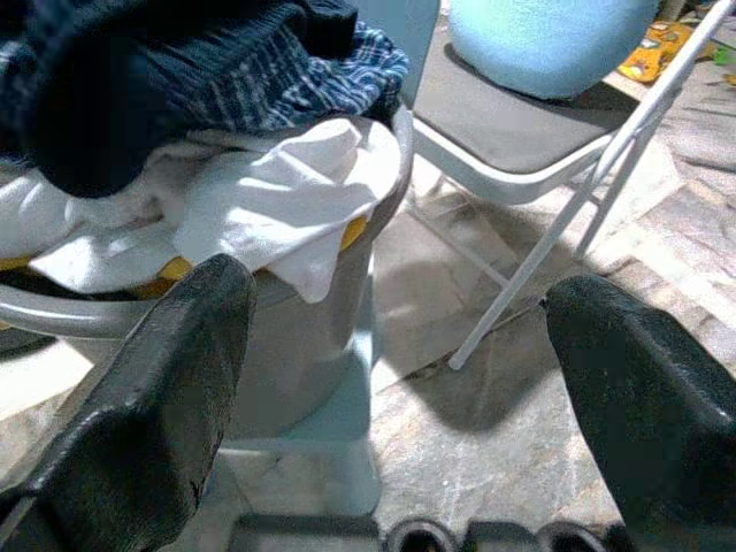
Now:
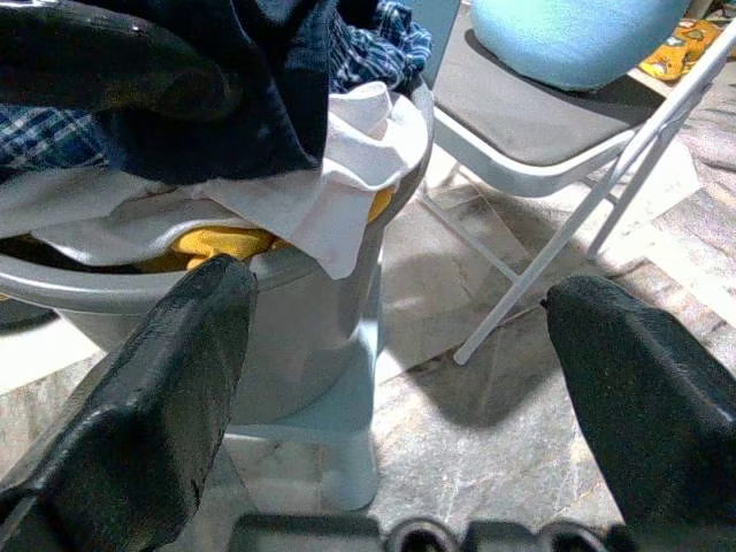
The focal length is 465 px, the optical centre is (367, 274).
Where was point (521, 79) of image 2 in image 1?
[500, 90]
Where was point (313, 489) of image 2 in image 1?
[315, 500]
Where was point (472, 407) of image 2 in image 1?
[468, 412]
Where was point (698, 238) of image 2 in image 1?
[682, 235]
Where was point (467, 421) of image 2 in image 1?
[465, 426]
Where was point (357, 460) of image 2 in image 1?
[357, 469]
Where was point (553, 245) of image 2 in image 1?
[541, 248]
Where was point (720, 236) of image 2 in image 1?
[704, 231]
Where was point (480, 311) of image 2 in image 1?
[472, 316]
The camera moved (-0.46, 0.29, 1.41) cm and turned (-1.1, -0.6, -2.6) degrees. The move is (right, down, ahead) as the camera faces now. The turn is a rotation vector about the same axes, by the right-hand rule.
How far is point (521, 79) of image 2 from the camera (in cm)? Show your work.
Match in image 1: (500, 90)
Lens distortion: small
Corrected for the turn = (500, 90) rotated by (1.1, 0.6, 2.6) degrees = (515, 85)
Parallax in x = 515 − 521 = -6 px, too small to triangulate
Depth ≈ 67.4 cm
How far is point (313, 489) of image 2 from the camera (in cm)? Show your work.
Match in image 1: (315, 500)
Lens distortion: small
Corrected for the turn = (315, 500) rotated by (1.1, 0.6, 2.6) degrees = (310, 486)
Parallax in x = 310 − 313 = -3 px, too small to triangulate
Depth ≈ 71.2 cm
